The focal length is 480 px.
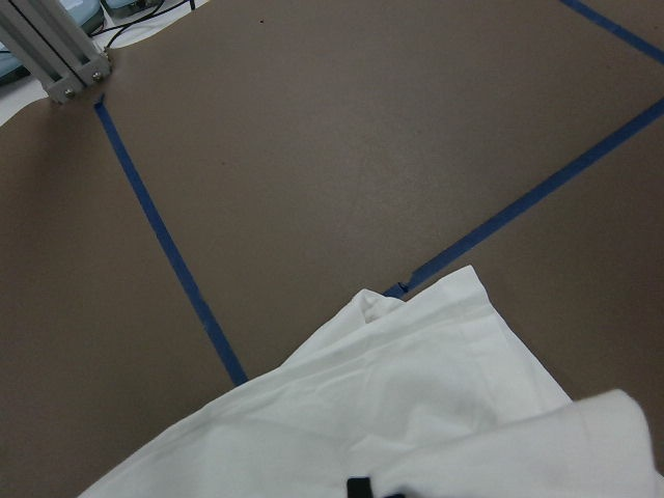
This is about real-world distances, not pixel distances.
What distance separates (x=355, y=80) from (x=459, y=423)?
11.61 inches

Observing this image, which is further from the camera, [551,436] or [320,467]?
[320,467]

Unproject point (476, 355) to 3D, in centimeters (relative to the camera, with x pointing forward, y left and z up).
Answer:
(29.1, -8.7, -6.5)

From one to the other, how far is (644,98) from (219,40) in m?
0.387

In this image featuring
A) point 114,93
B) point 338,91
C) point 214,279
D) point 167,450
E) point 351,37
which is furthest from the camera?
point 114,93

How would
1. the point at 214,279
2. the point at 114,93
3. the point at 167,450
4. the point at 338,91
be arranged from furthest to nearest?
the point at 114,93 > the point at 338,91 > the point at 214,279 > the point at 167,450

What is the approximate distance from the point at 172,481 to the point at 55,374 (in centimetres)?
13.3

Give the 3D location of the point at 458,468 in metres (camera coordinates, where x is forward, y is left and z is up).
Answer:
(0.244, -0.063, -0.112)

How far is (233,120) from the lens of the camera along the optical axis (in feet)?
1.424

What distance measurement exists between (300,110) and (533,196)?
20.8cm

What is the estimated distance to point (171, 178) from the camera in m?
0.419

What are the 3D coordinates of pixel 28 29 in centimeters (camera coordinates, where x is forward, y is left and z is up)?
(43.0, 27.5, 19.7)

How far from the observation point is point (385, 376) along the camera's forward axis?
0.295 metres

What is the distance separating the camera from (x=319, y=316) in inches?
12.90

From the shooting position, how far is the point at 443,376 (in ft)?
0.945

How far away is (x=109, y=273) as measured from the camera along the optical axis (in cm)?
38.8

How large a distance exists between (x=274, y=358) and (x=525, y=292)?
0.556 ft

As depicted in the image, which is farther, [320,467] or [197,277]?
[197,277]

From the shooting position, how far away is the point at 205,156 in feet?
1.385

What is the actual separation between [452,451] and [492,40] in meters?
0.333

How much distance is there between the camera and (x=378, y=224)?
352mm

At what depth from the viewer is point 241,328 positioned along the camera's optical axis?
0.339 m

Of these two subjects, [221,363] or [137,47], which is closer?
[221,363]
